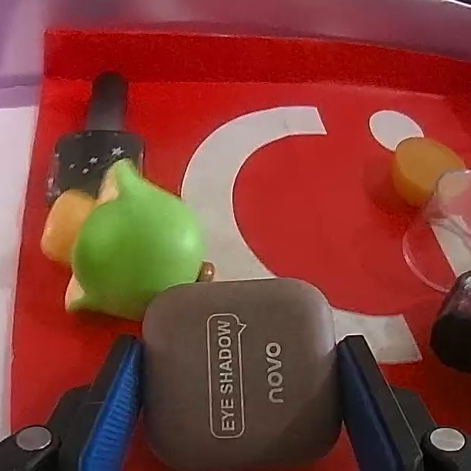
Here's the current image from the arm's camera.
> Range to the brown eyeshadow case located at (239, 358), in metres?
About 0.109 m from the camera.
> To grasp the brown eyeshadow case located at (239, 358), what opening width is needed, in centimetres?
4.6 cm or so.
